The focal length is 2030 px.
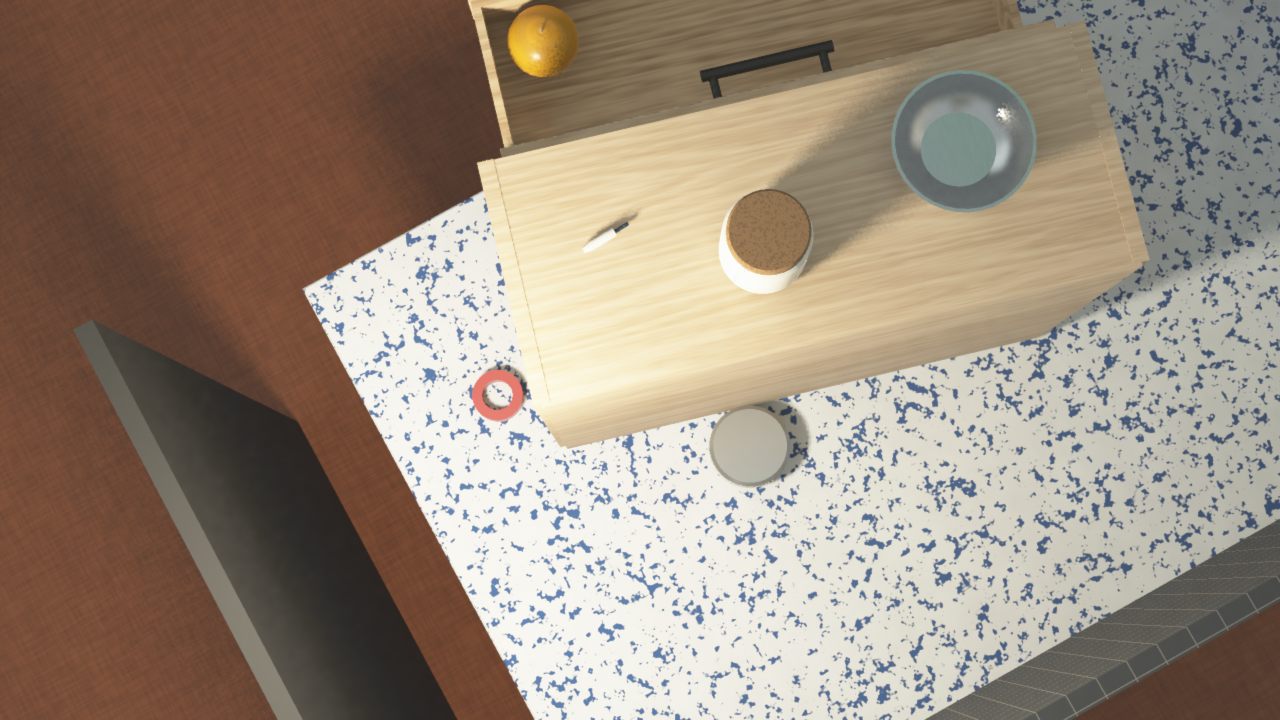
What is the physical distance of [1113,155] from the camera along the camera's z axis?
5.623 feet

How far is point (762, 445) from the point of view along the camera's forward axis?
2117 millimetres

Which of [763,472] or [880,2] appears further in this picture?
[763,472]

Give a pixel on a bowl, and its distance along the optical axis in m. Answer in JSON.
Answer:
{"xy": [964, 141], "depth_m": 1.713}

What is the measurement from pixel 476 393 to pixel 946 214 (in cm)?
63.0

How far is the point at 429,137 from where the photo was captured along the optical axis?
9.963 ft

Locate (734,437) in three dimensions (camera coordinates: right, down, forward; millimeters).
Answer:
(99, 81, 2118)

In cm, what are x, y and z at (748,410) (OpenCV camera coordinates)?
(11.3, 5.3, 212.2)

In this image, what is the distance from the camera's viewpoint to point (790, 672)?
83.62 inches

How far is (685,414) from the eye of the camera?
2.076 metres

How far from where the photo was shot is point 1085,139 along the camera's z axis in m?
1.716

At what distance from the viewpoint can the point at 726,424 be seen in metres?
2.120

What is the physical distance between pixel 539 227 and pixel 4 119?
5.286 feet

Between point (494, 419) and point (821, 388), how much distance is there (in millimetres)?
347

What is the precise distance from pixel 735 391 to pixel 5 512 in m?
1.457

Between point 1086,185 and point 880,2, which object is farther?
point 880,2

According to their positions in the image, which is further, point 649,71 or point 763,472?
point 763,472

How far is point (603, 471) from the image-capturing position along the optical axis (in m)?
2.150

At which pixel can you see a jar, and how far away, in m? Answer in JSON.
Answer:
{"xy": [765, 241], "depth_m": 1.611}
